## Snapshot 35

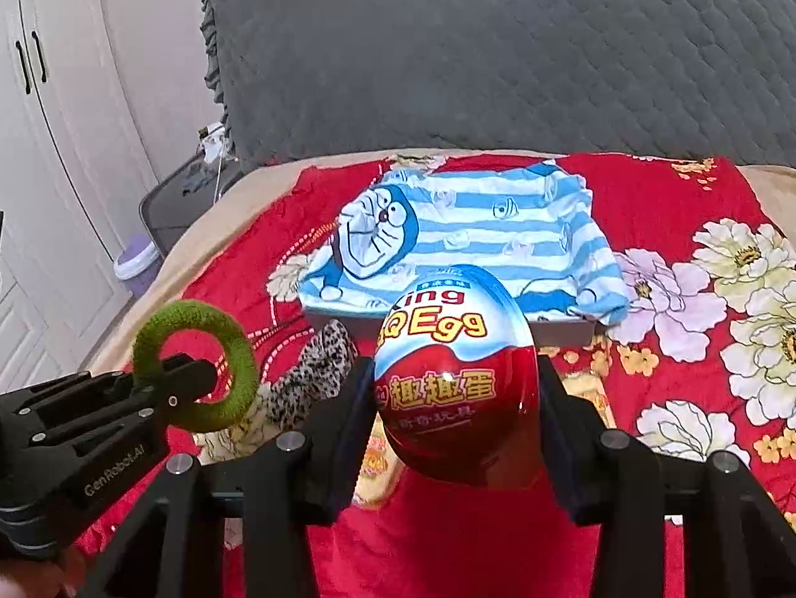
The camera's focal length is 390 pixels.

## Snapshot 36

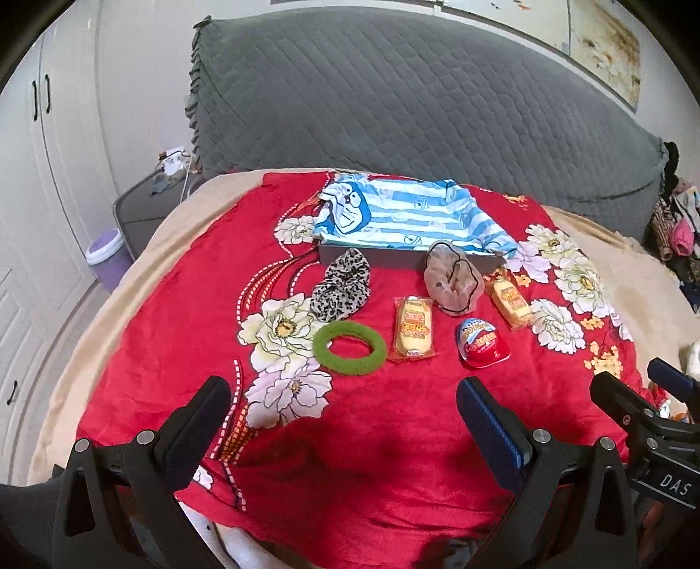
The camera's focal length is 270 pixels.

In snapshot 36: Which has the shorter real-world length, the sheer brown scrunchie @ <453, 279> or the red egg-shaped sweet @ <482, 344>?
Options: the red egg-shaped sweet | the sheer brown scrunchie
the red egg-shaped sweet
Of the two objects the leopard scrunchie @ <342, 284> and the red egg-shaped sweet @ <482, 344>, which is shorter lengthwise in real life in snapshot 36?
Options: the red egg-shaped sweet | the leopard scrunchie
the red egg-shaped sweet
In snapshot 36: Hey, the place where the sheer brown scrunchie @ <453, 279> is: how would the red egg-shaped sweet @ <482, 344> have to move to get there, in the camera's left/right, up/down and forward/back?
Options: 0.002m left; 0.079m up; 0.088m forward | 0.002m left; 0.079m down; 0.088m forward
0.002m left; 0.079m up; 0.088m forward
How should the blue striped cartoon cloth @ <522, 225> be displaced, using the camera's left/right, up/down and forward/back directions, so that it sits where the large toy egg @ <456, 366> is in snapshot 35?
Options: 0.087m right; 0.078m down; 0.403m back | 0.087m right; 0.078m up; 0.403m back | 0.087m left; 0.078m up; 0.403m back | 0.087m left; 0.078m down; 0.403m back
0.087m left; 0.078m down; 0.403m back
